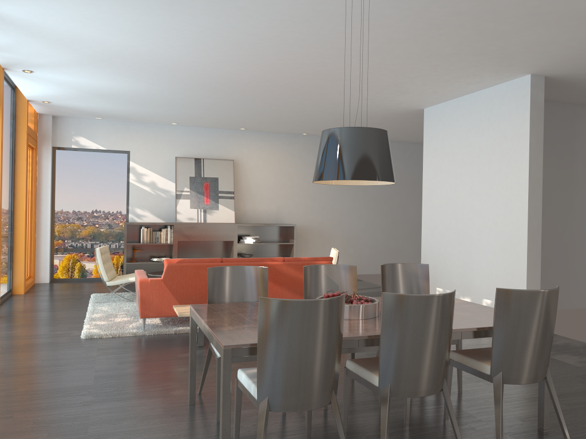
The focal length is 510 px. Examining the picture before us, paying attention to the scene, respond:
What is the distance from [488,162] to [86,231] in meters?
7.41

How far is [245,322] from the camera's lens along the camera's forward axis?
3.12 metres

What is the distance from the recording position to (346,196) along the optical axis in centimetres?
1169

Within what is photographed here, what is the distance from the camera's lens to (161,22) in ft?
15.5

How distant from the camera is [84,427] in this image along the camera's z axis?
10.6ft

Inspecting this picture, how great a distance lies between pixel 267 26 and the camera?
4771 millimetres

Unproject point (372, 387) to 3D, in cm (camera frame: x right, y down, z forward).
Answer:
(45, 98, 288)

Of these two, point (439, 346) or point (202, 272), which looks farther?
point (202, 272)

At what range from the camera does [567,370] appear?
15.2 ft

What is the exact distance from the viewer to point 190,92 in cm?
751

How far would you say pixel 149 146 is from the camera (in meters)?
10.2

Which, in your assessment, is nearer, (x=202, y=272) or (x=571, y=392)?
(x=571, y=392)

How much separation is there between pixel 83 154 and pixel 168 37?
555 cm

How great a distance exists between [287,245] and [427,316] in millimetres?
8266

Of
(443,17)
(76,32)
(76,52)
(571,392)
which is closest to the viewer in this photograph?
(571,392)

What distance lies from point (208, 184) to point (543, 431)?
8126 mm

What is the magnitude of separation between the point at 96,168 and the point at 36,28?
5.25 metres

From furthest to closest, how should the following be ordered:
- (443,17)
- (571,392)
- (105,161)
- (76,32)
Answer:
(105,161)
(76,32)
(443,17)
(571,392)

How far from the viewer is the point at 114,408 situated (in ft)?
11.6

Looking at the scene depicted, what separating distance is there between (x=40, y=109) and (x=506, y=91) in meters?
7.62

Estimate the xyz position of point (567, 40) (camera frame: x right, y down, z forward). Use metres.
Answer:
(2.72, -1.72, 5.01)

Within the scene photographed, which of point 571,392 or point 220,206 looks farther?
point 220,206

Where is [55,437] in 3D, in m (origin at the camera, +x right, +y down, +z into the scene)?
(-1.44, 1.35, 3.07)
